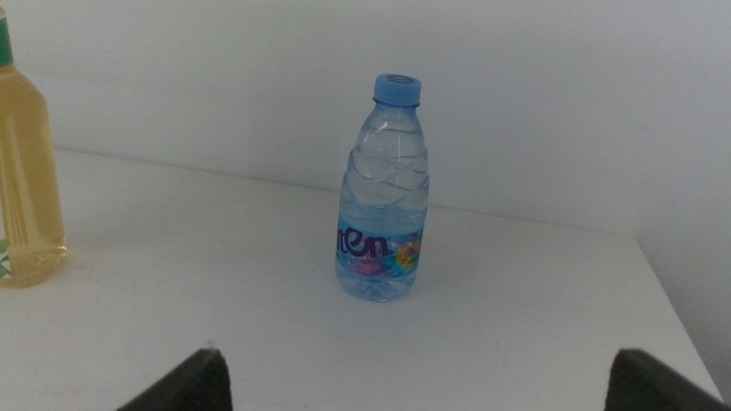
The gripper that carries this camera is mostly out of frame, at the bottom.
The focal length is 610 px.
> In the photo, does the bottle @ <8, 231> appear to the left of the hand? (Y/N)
Y
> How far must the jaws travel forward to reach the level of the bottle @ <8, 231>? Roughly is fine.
approximately 28 cm
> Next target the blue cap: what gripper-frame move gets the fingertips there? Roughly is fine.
left: 0 cm, up: 2 cm and forward: 31 cm
